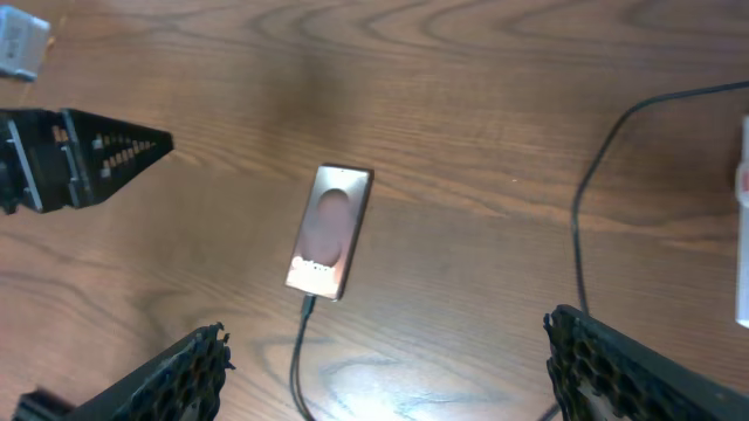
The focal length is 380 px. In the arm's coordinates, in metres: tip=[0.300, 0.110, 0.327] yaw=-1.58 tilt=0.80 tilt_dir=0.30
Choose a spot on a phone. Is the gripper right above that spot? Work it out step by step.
Phone: pixel (339, 194)
Going straight down, the gripper lands at: (467, 338)
Error right in the image ≈ -0.144 m
Error up in the image ≈ 0.170 m
Image right, in the arm's axes = (cos(yaw), sin(yaw)) = (cos(-1.58), sin(-1.58)) = (-0.009, -1.000)
Image up, in the arm's axes = (-sin(yaw), cos(yaw)) = (1.000, -0.009)
Move = error right * image right + error up * image up = -0.144 * (-0.009, -1.000) + 0.170 * (1.000, -0.009) = (0.171, 0.142) m
Goal = tip + move = (0.300, 0.110) + (0.171, 0.142) = (0.471, 0.252) m
Length of the move = sqrt(0.171^2 + 0.142^2) = 0.222 m
Lined up (within 0.02 m)? 0.222 >= 0.02, so no
